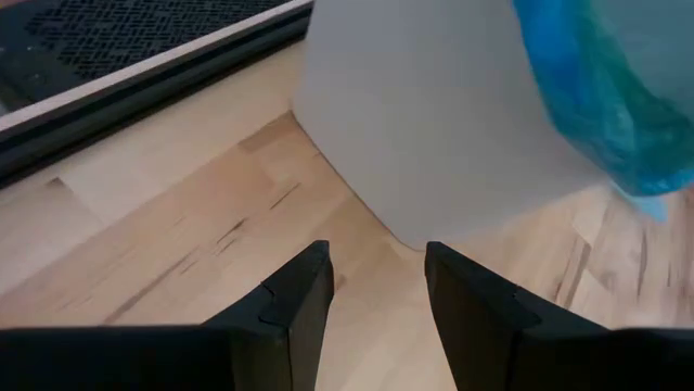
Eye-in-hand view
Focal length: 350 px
Say which is nearer to the lens: the spot at pixel (613, 189) or the spot at pixel (37, 300).

the spot at pixel (37, 300)

Find the depth of the spot at pixel (435, 331). Report lengths in centimeters.

26.8 cm

Quick one: depth of the spot at pixel (27, 171) in centimeters?

21.0 cm

How far is the spot at pixel (613, 189) away from the spot at pixel (162, 197) in centimeters?

49.9 cm

Tell me the distance between the camera and the spot at pixel (65, 164). Report lengths in centimeters.

22.0 cm

